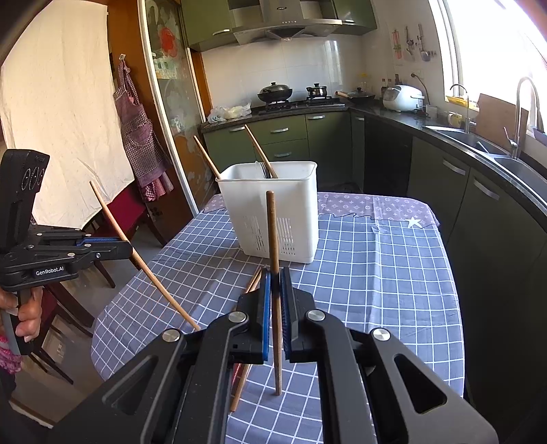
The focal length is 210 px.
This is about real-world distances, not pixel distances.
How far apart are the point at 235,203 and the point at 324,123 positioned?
1.608 meters

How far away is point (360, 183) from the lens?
1754 millimetres

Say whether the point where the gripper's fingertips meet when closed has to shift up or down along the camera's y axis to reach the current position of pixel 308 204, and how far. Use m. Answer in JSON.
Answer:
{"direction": "up", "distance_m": 0.065}

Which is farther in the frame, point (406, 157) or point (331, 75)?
point (331, 75)

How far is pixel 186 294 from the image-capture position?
338 mm

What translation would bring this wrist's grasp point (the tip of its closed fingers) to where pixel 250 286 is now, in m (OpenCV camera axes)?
(-0.035, 0.061, 0.197)

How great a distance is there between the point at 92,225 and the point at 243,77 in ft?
7.518

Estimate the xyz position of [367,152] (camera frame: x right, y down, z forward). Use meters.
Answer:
(0.735, -0.563, 1.442)

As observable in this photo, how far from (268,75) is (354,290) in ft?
7.265

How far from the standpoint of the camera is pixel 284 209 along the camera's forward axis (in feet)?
0.957

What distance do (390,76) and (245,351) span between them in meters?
2.185

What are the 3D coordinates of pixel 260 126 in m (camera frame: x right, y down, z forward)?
(-0.092, -0.826, 1.618)

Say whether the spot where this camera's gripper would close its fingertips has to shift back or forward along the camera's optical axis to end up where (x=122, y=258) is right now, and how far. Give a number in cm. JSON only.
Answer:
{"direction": "forward", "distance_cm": 3.8}

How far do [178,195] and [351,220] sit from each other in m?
1.259

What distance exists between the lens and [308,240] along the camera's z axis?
0.315 m

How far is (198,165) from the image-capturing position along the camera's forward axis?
5.172ft

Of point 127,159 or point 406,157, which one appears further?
point 127,159

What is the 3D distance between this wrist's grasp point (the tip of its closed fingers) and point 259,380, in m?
0.171

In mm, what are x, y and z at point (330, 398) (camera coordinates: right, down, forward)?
(16, 46, 41)

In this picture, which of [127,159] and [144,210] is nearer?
[127,159]

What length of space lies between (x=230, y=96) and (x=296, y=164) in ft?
6.809

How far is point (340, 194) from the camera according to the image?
0.513m

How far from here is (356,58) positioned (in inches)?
63.60

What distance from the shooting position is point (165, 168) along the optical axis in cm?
123.4

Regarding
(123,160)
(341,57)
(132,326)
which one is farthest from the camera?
(341,57)

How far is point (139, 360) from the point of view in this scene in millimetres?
48

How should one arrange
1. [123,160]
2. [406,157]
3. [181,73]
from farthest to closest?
1. [181,73]
2. [123,160]
3. [406,157]
